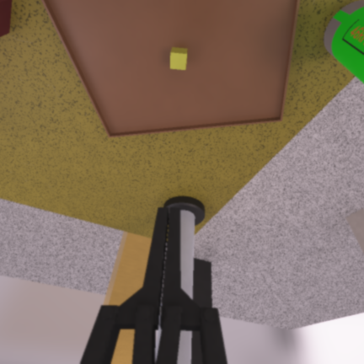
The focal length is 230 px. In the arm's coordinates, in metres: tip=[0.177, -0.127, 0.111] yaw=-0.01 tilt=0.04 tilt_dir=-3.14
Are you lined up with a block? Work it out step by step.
Block: at (178, 58)
Where the gripper would land: (188, 70)
Gap right in the picture ≈ -0.010 m
Gap up in the picture ≈ 0.021 m
Picture right, in the arm's axes = (cos(yaw), sin(yaw)) = (cos(-0.01), sin(-0.01)) = (1.000, -0.010)
Picture up, in the arm's axes = (-sin(yaw), cos(yaw)) = (0.010, 1.000)
Move = gap right * picture right + gap up * picture up = -0.010 * (1.000, -0.010) + 0.021 * (0.010, 1.000) = (-0.010, 0.021) m
Target = tip + move = (0.177, -0.127) + (-0.010, 0.021) = (0.167, -0.106) m
Length of the move = sqrt((-0.010)^2 + 0.021^2) = 0.023 m
Lined up (within 0.02 m)? 0.023 >= 0.02, so no
